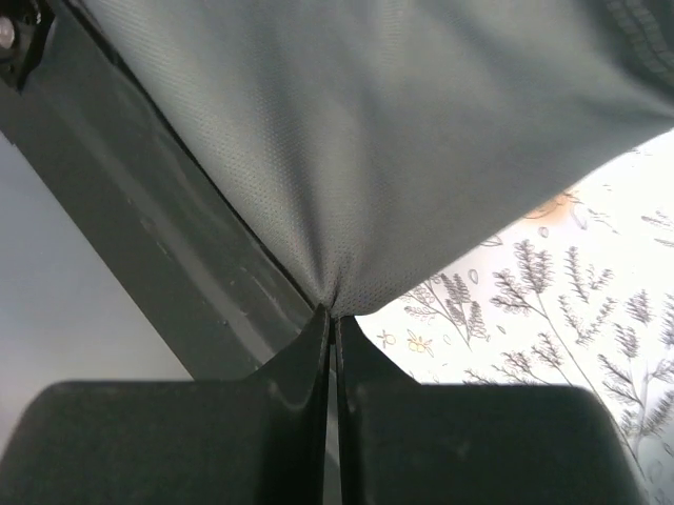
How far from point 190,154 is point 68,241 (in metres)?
0.151

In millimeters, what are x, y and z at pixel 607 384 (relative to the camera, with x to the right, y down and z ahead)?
(122, 57, 184)

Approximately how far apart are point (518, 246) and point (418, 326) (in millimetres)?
64

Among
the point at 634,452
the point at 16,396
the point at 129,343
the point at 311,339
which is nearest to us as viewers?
the point at 311,339

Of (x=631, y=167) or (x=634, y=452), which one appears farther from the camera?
(x=634, y=452)

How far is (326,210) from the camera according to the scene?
14.5 cm

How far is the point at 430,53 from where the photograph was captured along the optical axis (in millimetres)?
176

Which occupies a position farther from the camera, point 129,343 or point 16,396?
point 16,396

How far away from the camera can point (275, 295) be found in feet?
0.827

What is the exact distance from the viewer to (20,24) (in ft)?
0.924

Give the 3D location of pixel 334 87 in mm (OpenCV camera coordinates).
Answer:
(-1, -72, 176)

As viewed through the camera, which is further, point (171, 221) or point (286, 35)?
point (171, 221)

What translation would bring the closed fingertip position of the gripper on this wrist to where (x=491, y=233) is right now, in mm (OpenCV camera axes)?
(68, -30, 29)

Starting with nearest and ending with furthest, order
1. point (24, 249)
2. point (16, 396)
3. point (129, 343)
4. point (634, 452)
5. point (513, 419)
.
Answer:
point (513, 419) → point (634, 452) → point (129, 343) → point (24, 249) → point (16, 396)

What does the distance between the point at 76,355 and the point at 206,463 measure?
1.327 feet

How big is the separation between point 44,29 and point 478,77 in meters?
0.293

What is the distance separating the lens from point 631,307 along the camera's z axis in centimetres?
17.3

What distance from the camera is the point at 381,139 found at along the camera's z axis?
6.80 inches

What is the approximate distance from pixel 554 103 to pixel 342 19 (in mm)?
96

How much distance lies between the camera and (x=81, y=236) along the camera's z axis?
1.040 feet

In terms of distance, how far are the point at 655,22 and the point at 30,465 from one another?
199 mm

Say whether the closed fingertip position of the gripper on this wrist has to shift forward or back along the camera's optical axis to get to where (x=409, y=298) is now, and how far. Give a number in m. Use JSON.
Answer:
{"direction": "forward", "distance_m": 0.066}

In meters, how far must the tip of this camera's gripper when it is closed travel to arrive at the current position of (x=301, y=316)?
0.102

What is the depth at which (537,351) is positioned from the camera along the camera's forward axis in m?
0.194

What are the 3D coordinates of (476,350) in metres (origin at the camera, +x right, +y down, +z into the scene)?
(0.070, 0.047, 0.206)

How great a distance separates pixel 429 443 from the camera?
0.101 feet

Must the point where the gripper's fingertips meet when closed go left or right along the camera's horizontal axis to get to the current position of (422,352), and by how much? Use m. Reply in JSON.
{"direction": "right", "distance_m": 0.047}
